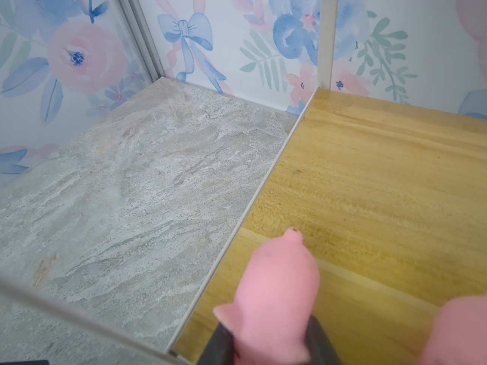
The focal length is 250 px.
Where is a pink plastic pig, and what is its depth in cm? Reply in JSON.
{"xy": [267, 316], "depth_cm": 7.9}
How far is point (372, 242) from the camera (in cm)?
12.5
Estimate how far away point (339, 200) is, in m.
0.143
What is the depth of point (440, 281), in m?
0.112
